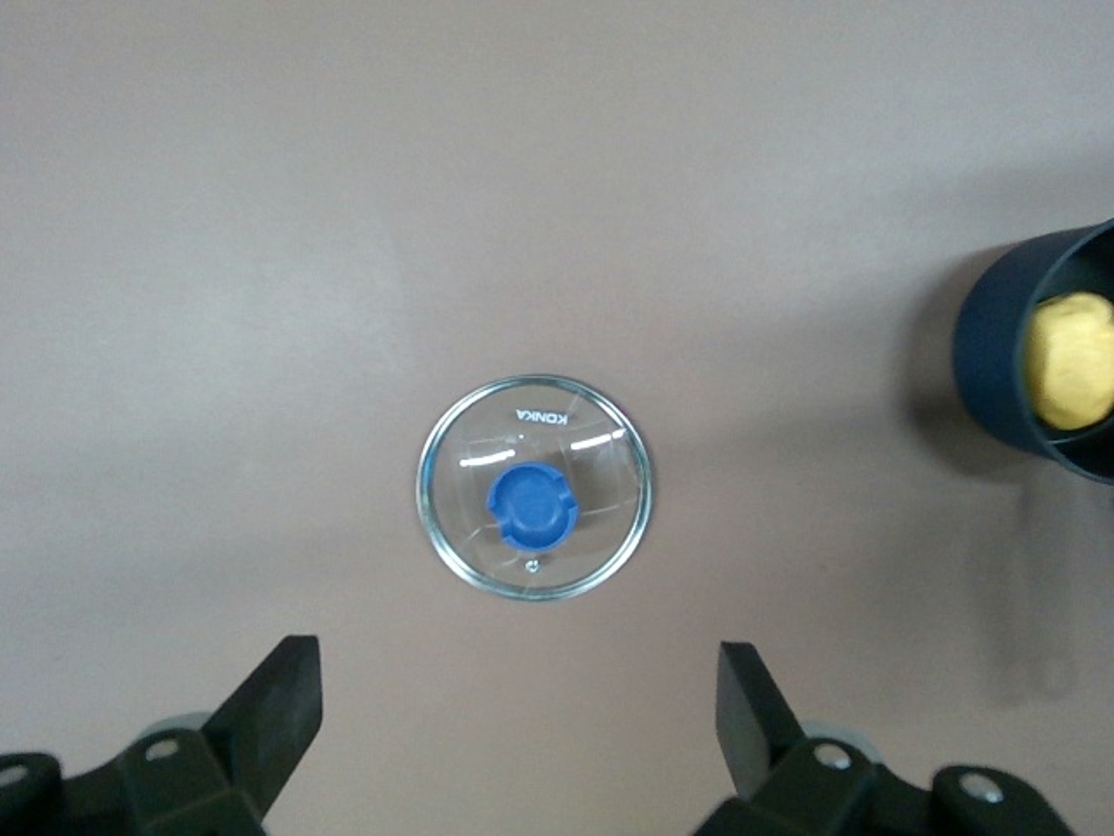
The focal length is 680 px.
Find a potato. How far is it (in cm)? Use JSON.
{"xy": [1069, 343], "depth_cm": 42.8}
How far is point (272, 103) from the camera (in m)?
0.465
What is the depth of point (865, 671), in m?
0.523
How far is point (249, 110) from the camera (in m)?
0.466
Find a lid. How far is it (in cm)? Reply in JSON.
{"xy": [535, 488], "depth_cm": 45.0}
